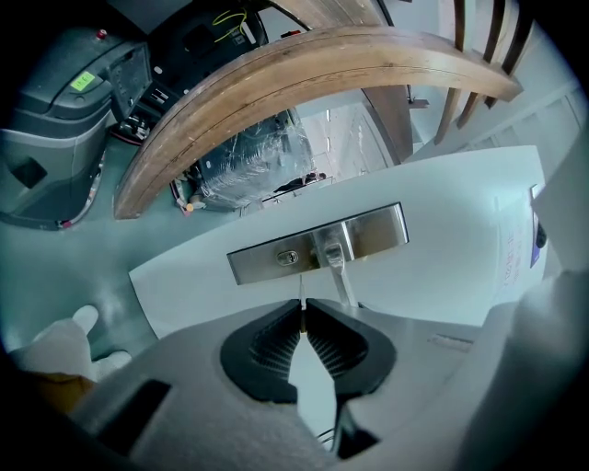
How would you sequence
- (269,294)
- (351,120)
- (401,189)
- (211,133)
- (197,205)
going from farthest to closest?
(351,120)
(197,205)
(211,133)
(269,294)
(401,189)

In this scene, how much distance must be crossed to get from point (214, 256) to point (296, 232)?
19.1 cm

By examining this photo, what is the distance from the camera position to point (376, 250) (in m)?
0.205

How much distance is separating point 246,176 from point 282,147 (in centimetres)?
31.3

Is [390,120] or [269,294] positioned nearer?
[269,294]

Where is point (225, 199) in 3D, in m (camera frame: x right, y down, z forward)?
(-0.627, -0.306, 1.115)

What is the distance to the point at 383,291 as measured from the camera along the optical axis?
0.213 metres

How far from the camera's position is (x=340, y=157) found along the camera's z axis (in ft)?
9.360

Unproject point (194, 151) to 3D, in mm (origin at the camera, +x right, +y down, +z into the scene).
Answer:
(-347, -282, 367)

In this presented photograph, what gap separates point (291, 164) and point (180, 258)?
2.725 feet

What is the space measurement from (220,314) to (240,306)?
0.249 ft

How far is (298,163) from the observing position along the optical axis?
892 mm

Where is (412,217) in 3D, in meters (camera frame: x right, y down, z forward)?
(0.192, -0.028, 0.191)

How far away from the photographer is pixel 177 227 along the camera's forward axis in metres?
0.896

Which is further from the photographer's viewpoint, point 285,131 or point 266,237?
point 285,131

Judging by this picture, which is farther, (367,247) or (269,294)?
(269,294)

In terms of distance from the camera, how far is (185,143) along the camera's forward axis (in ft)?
1.041

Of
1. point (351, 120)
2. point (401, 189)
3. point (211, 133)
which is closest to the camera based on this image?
point (401, 189)

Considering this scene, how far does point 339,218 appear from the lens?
0.214 meters

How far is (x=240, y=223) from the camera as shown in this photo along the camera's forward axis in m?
0.252

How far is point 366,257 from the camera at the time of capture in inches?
8.39

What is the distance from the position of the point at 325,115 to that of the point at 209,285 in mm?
3080

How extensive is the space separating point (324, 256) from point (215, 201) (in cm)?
119.1
